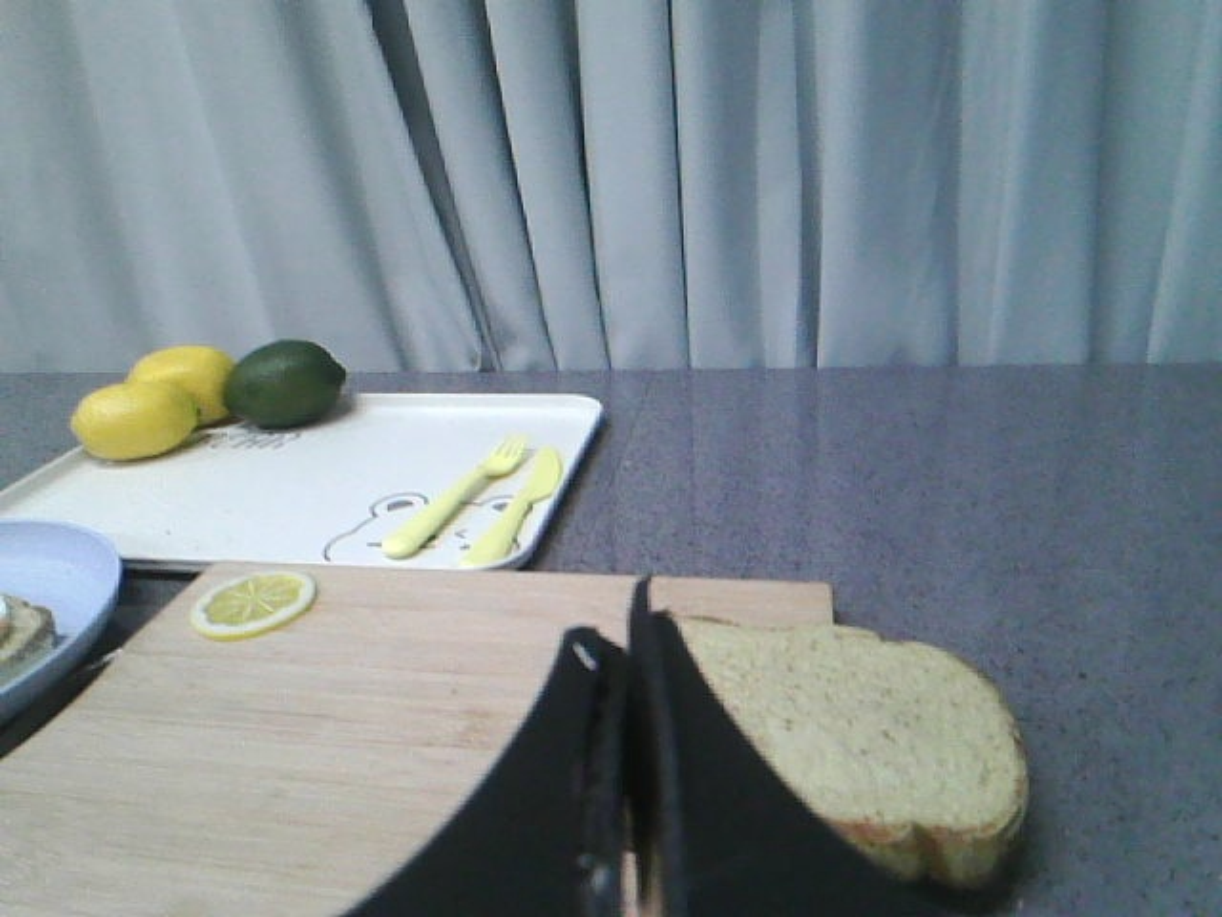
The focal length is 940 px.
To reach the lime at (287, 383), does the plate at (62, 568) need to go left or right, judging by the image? right
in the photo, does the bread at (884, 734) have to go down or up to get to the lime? up
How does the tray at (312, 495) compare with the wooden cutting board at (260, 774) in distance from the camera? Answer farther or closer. farther
